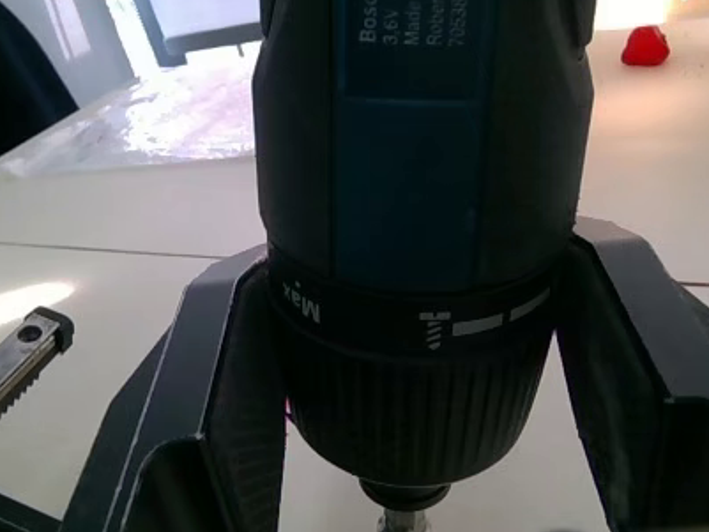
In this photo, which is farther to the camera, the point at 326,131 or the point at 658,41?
the point at 658,41

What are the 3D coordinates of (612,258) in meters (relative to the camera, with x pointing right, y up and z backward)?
(0.029, 0.001, -0.078)

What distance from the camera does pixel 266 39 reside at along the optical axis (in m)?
0.070

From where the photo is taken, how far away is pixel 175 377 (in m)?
0.070

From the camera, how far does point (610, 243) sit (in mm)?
81

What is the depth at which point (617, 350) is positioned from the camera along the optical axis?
0.069 meters

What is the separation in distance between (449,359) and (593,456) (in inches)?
0.79

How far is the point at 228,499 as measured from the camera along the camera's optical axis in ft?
0.221

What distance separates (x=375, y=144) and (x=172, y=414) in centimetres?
3.2

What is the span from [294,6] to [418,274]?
30 millimetres

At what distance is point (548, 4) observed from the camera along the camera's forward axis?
0.204ft

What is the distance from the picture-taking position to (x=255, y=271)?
8.8cm

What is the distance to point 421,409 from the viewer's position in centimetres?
8.2

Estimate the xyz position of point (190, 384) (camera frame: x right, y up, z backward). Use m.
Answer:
(-0.016, -0.012, -0.068)

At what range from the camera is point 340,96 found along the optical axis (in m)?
0.066

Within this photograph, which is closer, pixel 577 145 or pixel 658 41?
pixel 577 145

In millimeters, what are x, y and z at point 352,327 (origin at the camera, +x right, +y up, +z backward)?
(0, -7, -77)

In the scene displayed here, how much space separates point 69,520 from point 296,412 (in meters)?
0.039

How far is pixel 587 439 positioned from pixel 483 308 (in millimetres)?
21
